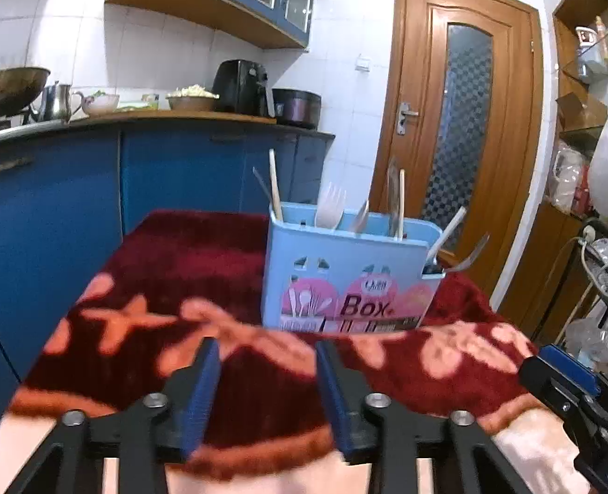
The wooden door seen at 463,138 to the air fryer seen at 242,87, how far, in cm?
Approximately 111.4 cm
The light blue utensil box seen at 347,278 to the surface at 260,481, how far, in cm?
Approximately 18.0 cm
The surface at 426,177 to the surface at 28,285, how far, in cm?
Approximately 165.8 cm
